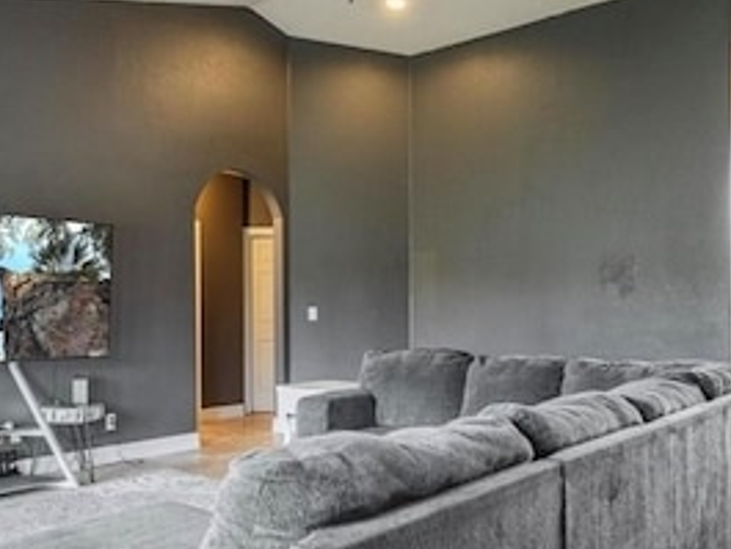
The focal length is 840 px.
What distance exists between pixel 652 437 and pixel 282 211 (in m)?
4.70

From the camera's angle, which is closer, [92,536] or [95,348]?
[92,536]

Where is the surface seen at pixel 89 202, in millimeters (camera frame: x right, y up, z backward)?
(-1877, 483, -5499)

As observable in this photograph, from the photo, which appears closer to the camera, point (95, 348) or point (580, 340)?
point (95, 348)

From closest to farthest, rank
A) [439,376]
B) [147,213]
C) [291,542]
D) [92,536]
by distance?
[291,542], [92,536], [439,376], [147,213]

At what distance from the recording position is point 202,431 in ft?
23.0

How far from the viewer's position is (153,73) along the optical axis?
5914 millimetres

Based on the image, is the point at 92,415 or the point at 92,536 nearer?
the point at 92,536

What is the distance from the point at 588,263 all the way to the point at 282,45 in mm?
2961

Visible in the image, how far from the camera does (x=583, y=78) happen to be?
657cm

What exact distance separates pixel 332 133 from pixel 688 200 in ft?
9.11

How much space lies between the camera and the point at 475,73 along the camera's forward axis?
7.22 m

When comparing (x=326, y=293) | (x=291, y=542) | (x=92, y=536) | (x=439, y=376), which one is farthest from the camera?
(x=326, y=293)

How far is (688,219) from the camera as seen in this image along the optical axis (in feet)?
19.7

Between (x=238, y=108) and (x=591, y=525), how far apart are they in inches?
197

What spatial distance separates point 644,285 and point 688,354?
0.57 m

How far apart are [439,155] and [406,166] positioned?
13.3 inches

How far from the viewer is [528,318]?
22.6 feet

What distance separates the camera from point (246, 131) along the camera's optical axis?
656cm

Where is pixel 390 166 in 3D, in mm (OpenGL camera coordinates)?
(175, 941, -7548)

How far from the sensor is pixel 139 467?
550cm

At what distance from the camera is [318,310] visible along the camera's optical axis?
7.03m

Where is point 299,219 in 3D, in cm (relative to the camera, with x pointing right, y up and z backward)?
(-58, 45, -693)
